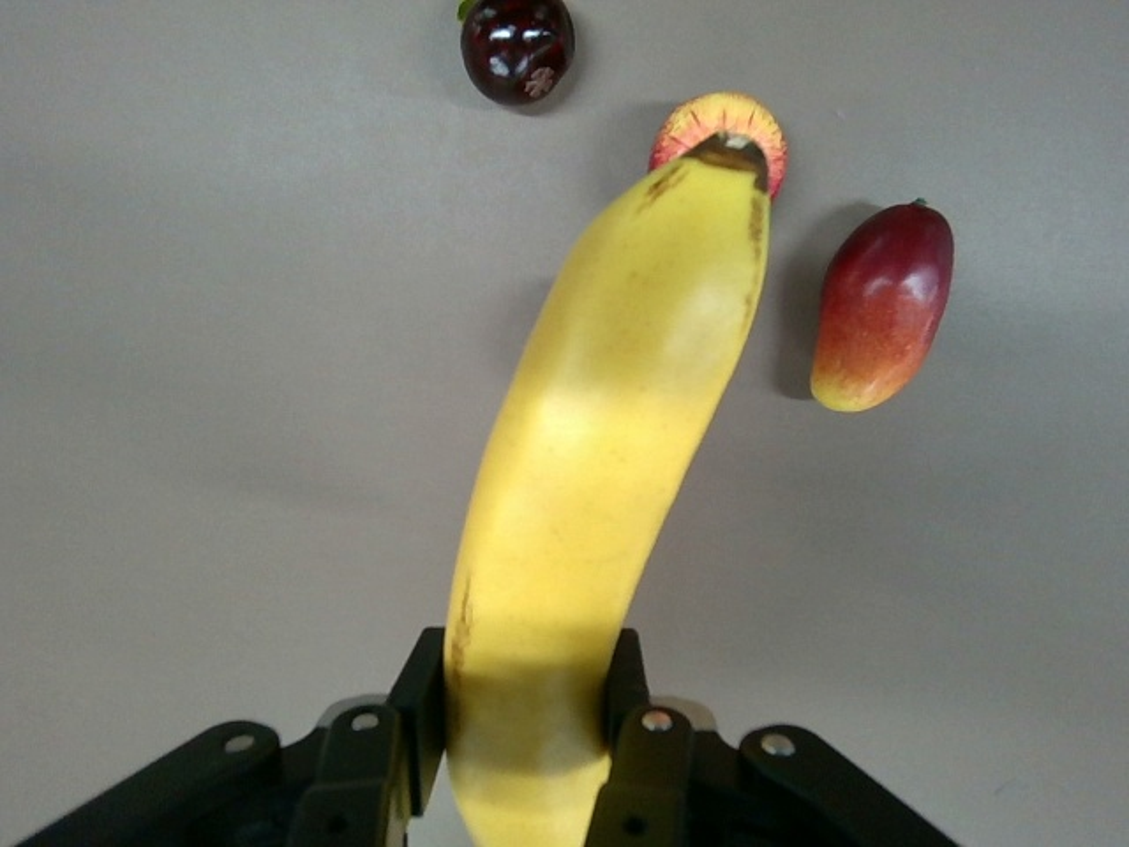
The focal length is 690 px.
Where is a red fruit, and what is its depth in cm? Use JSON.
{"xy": [888, 277], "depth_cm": 36.8}
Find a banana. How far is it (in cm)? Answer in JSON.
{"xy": [637, 343], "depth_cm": 11.2}
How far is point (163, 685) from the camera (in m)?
0.54
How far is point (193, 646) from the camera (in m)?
0.53
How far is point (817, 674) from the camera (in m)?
0.51
